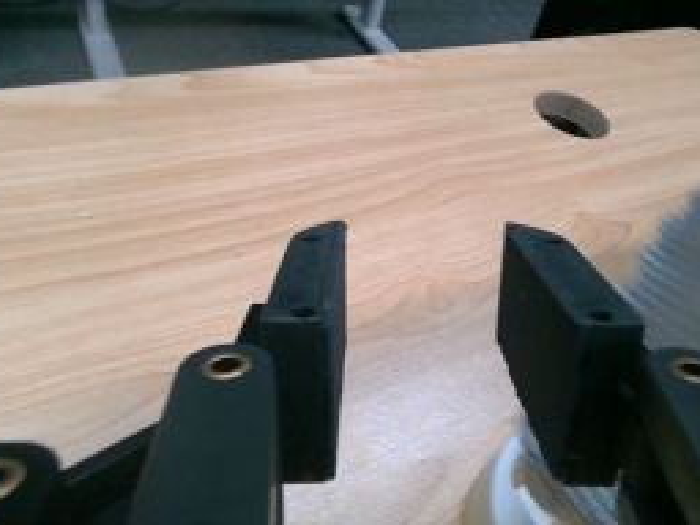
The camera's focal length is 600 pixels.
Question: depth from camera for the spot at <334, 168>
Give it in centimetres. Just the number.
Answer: 28.7

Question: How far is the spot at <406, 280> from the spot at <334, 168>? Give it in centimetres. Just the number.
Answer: 7.3

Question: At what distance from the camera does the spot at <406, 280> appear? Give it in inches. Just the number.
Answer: 9.7

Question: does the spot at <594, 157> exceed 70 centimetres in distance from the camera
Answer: No.

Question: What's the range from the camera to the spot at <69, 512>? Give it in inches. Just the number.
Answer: 2.3

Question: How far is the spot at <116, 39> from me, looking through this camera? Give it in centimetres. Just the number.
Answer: 142.9

